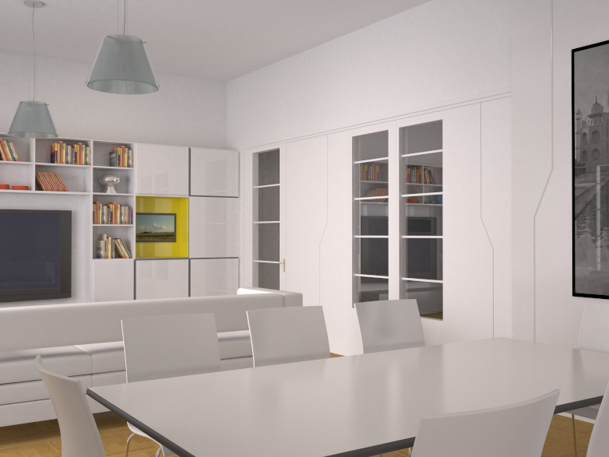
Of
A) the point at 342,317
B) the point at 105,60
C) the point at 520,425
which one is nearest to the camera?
the point at 520,425

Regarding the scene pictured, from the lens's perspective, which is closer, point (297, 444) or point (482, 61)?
point (297, 444)

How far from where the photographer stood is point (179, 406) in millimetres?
2424

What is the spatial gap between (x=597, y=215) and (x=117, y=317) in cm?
338

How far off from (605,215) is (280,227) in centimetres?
456

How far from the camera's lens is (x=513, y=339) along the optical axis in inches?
154

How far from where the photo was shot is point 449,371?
302 centimetres

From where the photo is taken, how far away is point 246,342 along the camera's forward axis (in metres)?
5.28

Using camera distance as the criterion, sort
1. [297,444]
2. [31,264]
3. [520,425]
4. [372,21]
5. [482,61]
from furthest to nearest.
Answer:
1. [31,264]
2. [372,21]
3. [482,61]
4. [297,444]
5. [520,425]

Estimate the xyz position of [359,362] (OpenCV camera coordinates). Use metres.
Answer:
(0.26, 0.63, 3.24)

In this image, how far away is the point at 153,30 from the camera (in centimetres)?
740

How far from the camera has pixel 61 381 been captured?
6.38ft

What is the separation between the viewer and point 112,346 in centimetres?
493

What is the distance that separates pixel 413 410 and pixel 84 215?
278 inches

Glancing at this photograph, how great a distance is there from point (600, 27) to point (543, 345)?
7.89ft

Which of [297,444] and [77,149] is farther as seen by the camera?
[77,149]

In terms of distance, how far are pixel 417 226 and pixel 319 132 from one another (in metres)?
1.89

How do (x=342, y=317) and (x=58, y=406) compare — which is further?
(x=342, y=317)

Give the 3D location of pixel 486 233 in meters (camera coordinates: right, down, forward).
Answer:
(1.54, 0.05, 5.84)

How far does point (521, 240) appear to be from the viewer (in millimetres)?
5335

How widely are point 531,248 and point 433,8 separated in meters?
2.53

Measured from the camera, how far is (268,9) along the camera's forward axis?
6.69m

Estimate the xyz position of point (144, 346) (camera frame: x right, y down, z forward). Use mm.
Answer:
(-750, 555, 3246)
